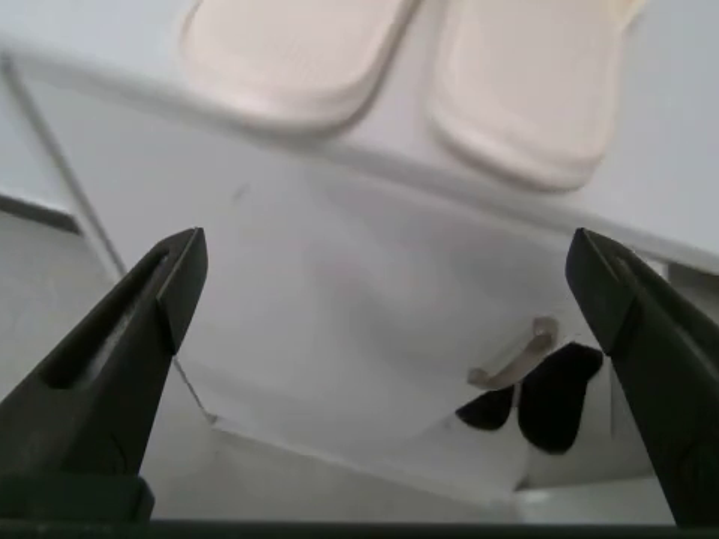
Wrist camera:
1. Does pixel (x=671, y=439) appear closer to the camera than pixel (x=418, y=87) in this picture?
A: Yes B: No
A: Yes
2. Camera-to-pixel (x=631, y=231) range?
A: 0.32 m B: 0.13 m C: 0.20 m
C: 0.20 m
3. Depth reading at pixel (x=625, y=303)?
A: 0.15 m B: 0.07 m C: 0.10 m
C: 0.10 m
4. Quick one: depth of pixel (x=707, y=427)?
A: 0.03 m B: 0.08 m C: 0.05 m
B: 0.08 m
